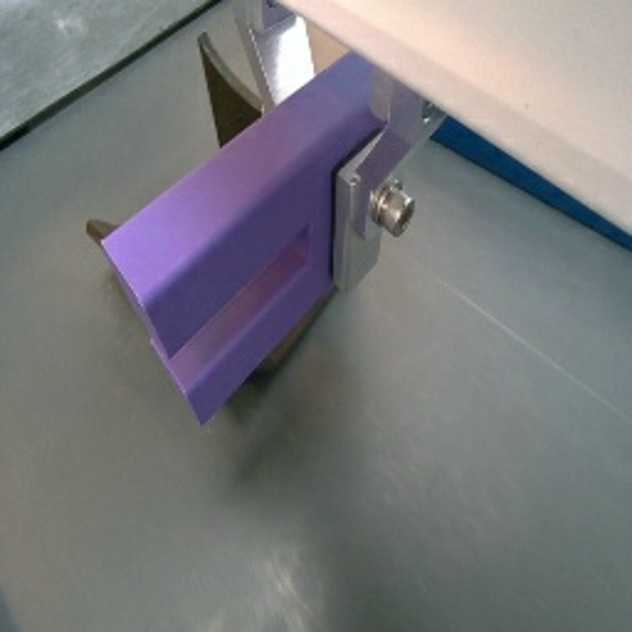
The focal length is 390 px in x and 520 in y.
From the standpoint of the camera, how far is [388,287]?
0.238 metres

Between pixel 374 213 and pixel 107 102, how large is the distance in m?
0.301

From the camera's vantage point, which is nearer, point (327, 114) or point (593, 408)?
point (327, 114)

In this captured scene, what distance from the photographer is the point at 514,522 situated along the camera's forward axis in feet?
0.587

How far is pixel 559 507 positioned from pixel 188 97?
1.111 ft

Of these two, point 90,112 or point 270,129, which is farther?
point 90,112

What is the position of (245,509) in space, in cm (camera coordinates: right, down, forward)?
(-3.1, 7.0, 18.6)

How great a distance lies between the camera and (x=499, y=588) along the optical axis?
0.168 metres

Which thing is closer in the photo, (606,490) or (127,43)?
(606,490)

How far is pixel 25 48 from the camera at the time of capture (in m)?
0.310

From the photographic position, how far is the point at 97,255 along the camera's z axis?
0.843 ft

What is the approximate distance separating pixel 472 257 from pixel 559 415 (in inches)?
3.36

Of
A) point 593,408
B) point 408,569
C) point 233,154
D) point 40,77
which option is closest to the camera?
point 233,154

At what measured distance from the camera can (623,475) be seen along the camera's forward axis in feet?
0.611

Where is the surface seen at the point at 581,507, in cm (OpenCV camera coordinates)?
(12.9, 6.8, 18.1)

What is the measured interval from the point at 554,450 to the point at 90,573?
228 mm

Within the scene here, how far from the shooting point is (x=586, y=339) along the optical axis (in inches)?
8.59

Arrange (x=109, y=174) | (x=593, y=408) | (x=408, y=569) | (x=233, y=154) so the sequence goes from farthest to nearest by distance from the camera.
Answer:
(x=109, y=174)
(x=593, y=408)
(x=408, y=569)
(x=233, y=154)

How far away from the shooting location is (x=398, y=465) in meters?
0.192

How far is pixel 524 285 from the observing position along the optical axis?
0.236 meters

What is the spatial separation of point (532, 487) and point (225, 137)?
23.9 cm

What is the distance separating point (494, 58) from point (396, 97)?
5.9 cm

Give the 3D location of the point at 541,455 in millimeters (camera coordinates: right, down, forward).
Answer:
(117, 52, 191)
